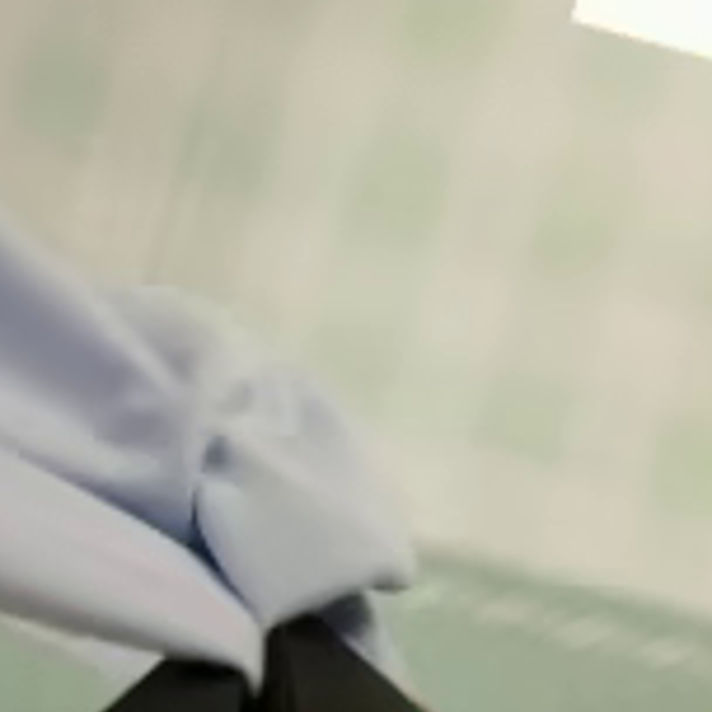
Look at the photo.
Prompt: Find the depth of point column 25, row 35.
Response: about 46.6 cm

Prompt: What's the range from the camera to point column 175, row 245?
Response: about 46.4 cm

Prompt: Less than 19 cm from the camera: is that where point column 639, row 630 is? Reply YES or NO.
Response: NO

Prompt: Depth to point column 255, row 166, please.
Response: about 47.1 cm

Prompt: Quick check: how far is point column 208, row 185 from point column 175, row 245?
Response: about 3.0 cm

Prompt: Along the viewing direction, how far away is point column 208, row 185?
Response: about 46.8 cm

